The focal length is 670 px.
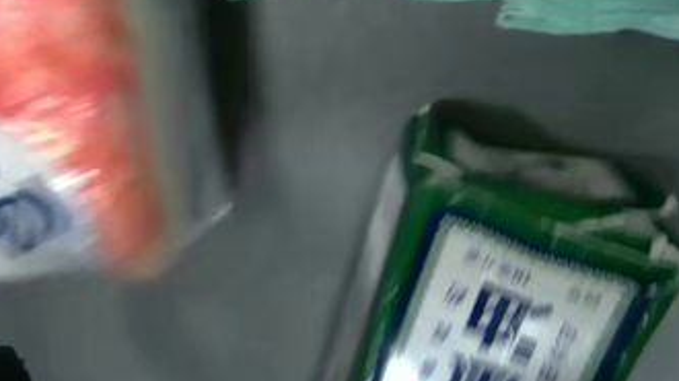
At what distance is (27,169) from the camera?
8.4 centimetres

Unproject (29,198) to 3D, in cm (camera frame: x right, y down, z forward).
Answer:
(-3.8, 0.1, 8.5)

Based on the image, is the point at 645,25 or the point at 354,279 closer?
the point at 645,25

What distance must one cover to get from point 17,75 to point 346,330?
0.07 meters

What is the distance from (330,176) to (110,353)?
0.188 feet

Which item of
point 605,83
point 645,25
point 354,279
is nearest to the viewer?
point 645,25

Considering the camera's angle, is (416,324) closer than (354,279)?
Yes

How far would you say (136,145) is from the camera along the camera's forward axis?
0.08 meters

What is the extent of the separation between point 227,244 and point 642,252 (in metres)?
0.07

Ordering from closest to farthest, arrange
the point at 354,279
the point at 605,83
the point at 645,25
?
1. the point at 645,25
2. the point at 605,83
3. the point at 354,279

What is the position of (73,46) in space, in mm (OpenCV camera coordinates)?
(-31, -17, 78)

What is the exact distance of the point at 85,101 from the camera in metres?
0.08

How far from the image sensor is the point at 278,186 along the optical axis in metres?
0.11

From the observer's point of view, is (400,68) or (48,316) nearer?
(400,68)

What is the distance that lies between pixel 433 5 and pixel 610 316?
0.05 meters

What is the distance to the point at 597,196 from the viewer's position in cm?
8.9

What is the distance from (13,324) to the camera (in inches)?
5.21

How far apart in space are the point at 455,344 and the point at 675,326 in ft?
0.14

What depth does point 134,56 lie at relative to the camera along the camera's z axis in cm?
8.1

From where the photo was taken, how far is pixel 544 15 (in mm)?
72

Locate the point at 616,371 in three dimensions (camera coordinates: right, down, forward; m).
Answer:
(0.034, 0.022, 0.081)

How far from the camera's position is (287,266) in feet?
0.38

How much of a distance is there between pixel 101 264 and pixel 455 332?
46 millimetres
